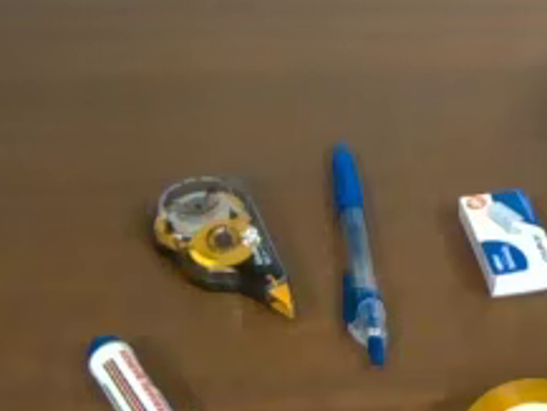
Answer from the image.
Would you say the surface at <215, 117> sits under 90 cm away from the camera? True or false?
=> True
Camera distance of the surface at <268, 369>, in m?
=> ~0.318 m
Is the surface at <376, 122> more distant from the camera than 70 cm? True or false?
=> False
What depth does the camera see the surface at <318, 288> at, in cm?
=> ~34.8 cm
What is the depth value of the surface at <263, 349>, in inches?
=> ~12.8 in
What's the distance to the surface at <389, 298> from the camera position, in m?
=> ~0.337 m
